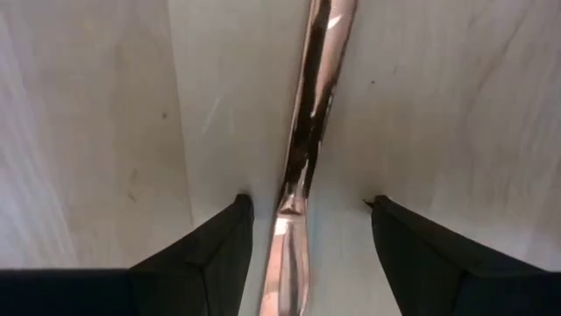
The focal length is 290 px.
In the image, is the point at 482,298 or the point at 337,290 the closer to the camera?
the point at 482,298

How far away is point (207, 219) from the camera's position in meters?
0.112

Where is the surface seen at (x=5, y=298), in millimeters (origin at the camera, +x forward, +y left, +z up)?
(35, 35, -17)

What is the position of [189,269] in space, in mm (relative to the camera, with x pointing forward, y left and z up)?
(55, 18, -21)

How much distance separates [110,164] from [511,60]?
0.147m

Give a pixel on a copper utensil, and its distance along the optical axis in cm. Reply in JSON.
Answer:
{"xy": [306, 150], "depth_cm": 10.3}

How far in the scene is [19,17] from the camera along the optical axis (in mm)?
86

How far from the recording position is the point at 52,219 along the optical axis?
0.109 m

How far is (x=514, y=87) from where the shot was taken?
101mm

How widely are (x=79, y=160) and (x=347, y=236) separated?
107 mm

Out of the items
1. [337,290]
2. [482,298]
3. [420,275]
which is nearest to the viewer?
[482,298]

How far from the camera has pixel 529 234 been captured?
0.401 ft

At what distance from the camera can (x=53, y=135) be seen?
0.324 ft

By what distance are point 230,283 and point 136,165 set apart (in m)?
0.058

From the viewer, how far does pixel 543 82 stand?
3.96 inches

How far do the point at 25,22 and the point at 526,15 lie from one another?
16.0cm

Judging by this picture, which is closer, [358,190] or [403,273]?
[403,273]

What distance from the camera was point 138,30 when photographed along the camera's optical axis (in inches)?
3.51
